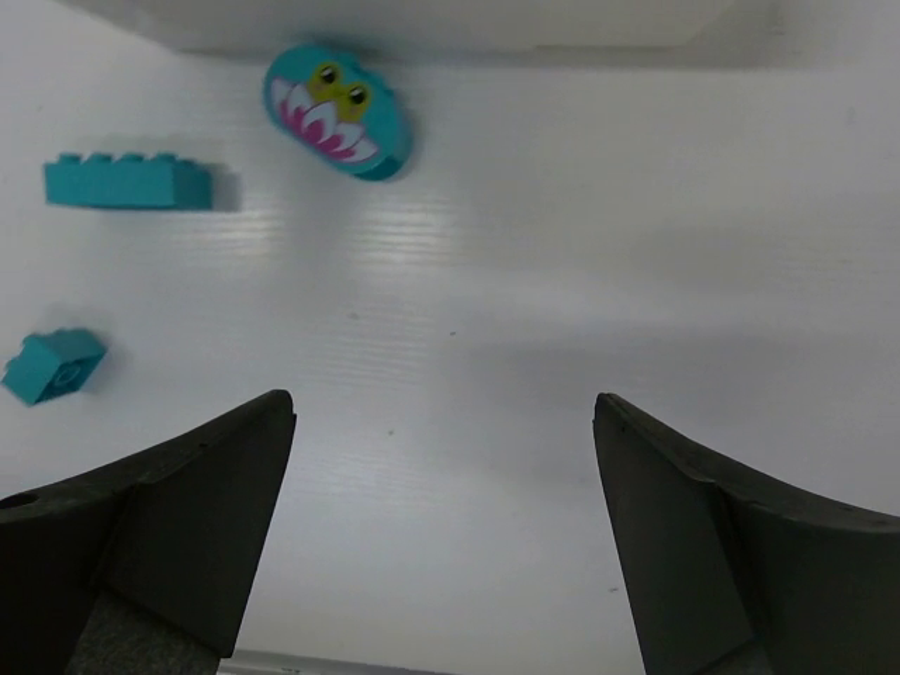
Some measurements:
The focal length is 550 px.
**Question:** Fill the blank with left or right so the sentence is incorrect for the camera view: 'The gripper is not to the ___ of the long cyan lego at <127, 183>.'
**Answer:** right

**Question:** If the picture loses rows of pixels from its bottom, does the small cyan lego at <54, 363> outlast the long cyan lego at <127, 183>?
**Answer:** no

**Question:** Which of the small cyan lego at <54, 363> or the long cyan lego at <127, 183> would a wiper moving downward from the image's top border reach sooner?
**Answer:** the long cyan lego

